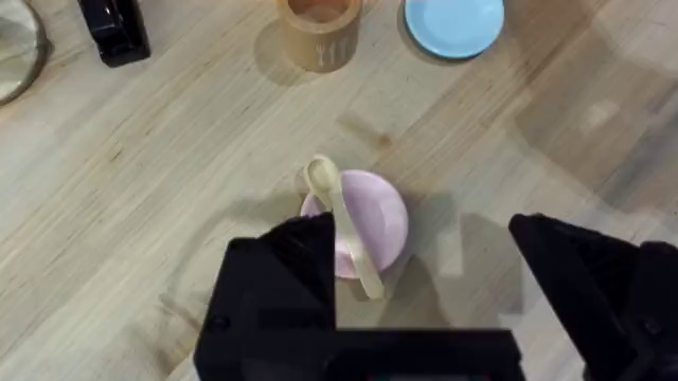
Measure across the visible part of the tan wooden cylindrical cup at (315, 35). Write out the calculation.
Actual span: about 5.4 cm
Endpoints: (282, 35), (357, 35)
Span in pixels = 357 - 282 = 75 px
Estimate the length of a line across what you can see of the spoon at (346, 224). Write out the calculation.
Actual span: about 10.9 cm
Endpoints: (313, 159), (382, 295)
Span in pixels = sqrt((382 - 313)^2 + (295 - 159)^2) = 153 px
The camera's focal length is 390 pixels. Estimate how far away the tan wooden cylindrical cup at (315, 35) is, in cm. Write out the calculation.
Distance = focal length * actual span / span in pixels = 390 * 5.4 / 75 = 28.1 cm
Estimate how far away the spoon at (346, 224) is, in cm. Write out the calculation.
Distance = focal length * actual span / span in pixels = 390 * 10.9 / 153 = 27.8 cm
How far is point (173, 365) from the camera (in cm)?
27.3
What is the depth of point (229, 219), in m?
0.290
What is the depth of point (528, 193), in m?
0.301
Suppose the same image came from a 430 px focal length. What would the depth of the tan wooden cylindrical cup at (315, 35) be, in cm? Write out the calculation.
Distance = focal length * actual span / span in pixels = 430 * 5.4 / 75 = 31.0 cm
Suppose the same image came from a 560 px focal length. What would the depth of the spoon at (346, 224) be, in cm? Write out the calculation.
Distance = focal length * actual span / span in pixels = 560 * 10.9 / 153 = 39.9 cm
